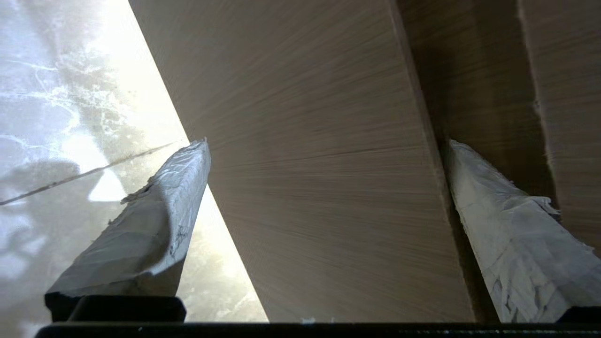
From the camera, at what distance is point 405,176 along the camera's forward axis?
0.406 ft

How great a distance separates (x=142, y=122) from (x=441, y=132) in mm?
369

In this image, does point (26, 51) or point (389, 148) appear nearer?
point (389, 148)

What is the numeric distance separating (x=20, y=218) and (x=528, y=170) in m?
0.43

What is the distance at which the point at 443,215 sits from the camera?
0.12 metres

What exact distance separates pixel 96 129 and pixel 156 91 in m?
0.09

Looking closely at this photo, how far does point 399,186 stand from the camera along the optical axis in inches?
5.02

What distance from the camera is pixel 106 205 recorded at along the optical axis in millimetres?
356

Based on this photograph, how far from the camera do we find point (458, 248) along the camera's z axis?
0.394 feet

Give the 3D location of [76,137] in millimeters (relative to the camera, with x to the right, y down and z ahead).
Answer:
(-259, -36, 342)

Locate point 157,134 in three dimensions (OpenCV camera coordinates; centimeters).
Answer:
(-18.8, -4.4, 39.1)

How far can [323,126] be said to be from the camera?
14.4 cm

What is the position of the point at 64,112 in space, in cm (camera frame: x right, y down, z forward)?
(-26.9, -6.3, 33.6)

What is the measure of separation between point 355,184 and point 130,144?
1.092 feet

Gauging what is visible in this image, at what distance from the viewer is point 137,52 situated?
0.38 meters

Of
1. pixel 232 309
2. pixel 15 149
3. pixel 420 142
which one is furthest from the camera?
pixel 232 309

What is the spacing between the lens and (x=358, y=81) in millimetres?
126

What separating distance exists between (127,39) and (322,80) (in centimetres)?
35.4

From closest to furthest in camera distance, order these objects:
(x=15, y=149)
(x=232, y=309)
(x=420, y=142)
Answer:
(x=420, y=142)
(x=15, y=149)
(x=232, y=309)

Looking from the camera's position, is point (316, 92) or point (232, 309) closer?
point (316, 92)

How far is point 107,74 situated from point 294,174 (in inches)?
12.60

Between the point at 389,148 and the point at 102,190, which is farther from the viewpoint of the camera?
the point at 102,190

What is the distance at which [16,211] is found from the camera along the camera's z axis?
0.31 m
